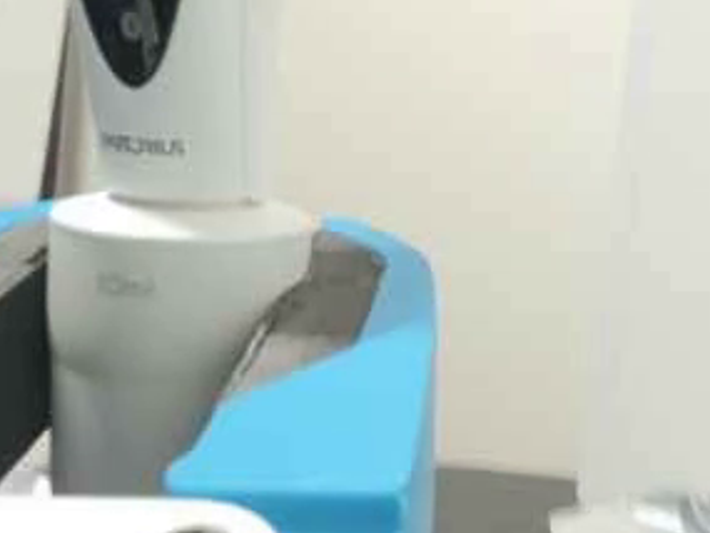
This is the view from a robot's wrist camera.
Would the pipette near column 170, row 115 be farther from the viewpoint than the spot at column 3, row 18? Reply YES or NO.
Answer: NO
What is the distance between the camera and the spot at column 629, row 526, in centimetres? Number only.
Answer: 35.8
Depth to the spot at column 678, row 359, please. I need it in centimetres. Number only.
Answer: 51.6
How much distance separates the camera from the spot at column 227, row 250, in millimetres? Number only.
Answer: 112
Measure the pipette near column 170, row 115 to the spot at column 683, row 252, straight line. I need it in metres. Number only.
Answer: 0.444
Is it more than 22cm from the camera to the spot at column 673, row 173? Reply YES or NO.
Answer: YES
